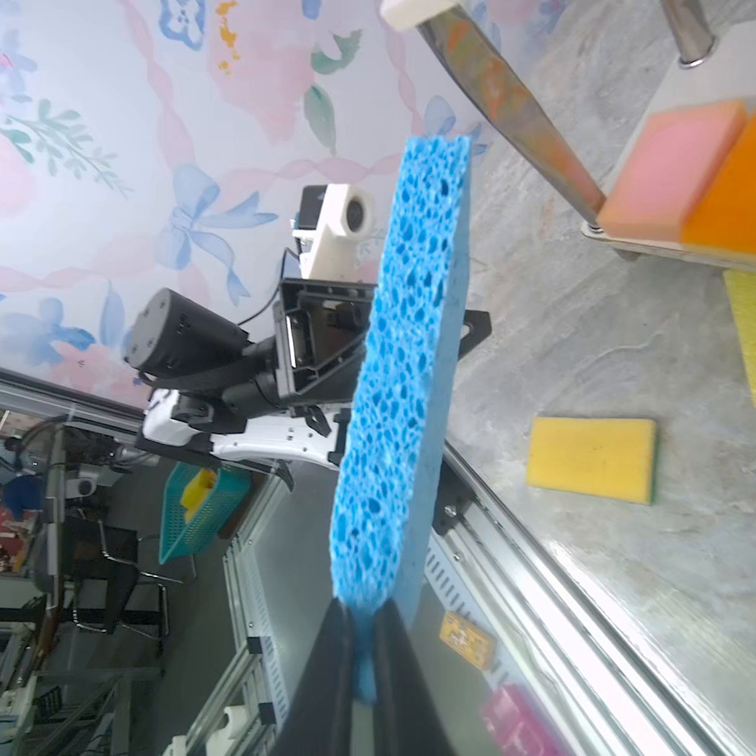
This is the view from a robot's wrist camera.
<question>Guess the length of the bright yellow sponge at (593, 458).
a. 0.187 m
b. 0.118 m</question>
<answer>b</answer>
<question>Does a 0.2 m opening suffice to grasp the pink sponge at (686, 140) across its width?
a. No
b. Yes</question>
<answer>b</answer>
